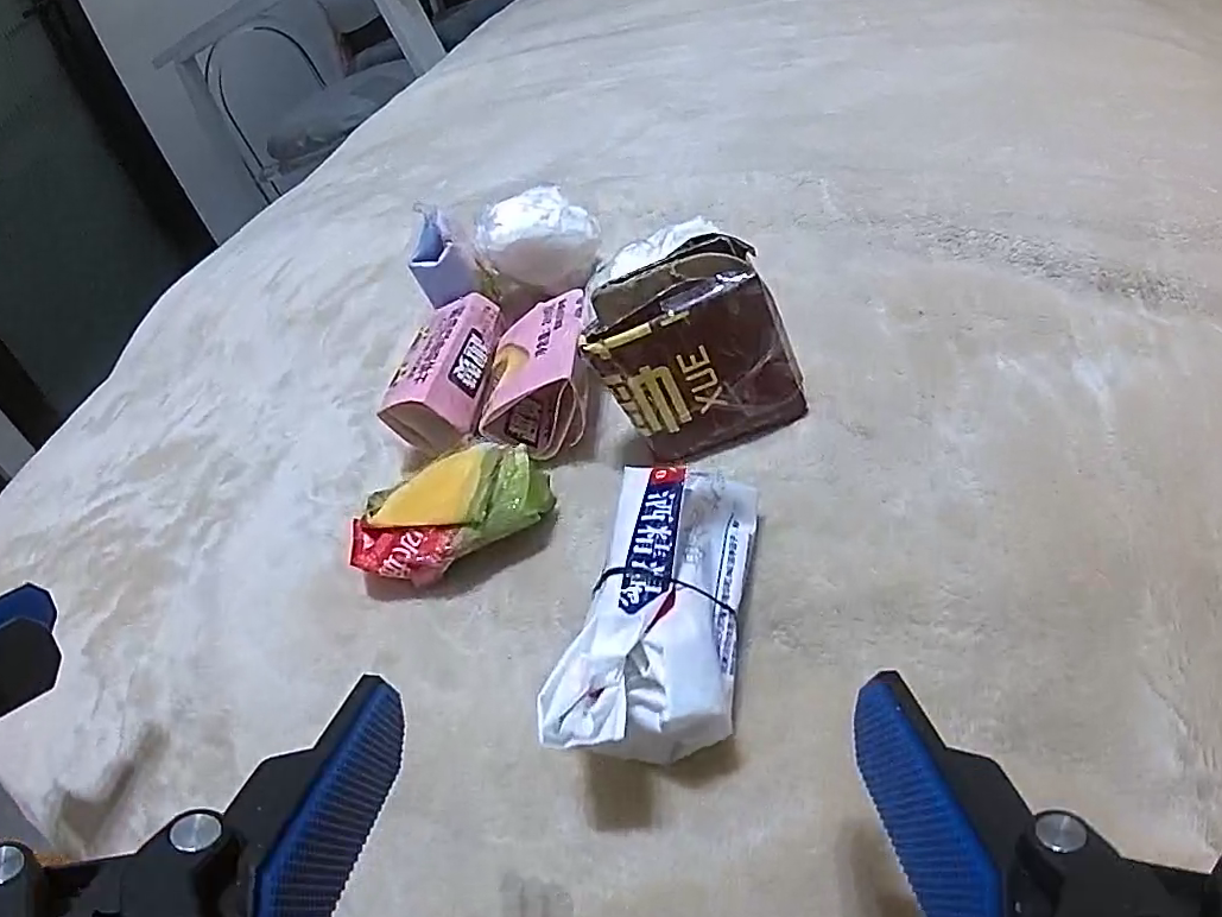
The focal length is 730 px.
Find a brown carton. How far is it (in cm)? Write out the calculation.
Position in the image: (697, 362)
Edges: (598, 381), (778, 307)
Apparent span = √((778 - 598)² + (381 - 307)²) = 195 px
Actual span ≈ 5.8 cm
Depth = focal length × actual span / apparent span = 730 × 5.8 / 195 = 21.7 cm
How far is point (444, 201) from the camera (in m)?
0.403
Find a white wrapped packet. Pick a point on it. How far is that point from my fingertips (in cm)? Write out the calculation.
Where the fingertips would meet: at (627, 703), depth ≈ 12.9 cm
White wrapped packet: at (662, 624), depth ≈ 16.2 cm
Forward = object depth - fingertip depth = 16.2 - 12.9 = 3.3 cm
Right of the fingertips ≈ 0.8 cm
Down from the fingertips ≈ -0.9 cm
Distance = √(forward² + right² + down²) = √(3.3² + 0.8² + (-0.9)²) = 3.5 cm
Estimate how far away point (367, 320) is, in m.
0.345
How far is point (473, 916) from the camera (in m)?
0.165
